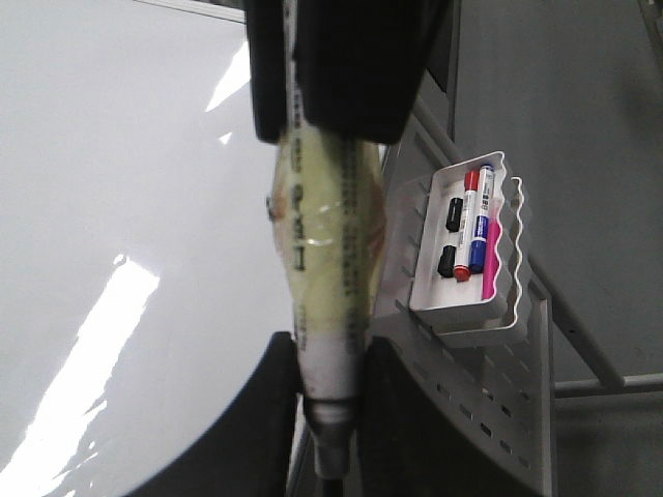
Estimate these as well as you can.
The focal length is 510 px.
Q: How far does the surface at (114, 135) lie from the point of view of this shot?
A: About 41.4 cm
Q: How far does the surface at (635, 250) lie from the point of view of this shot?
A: About 132.7 cm
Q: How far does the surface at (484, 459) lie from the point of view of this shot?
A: About 7.1 cm
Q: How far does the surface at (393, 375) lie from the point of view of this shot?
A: About 9.4 cm
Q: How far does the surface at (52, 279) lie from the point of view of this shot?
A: About 32.6 cm
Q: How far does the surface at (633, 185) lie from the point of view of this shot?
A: About 147.1 cm
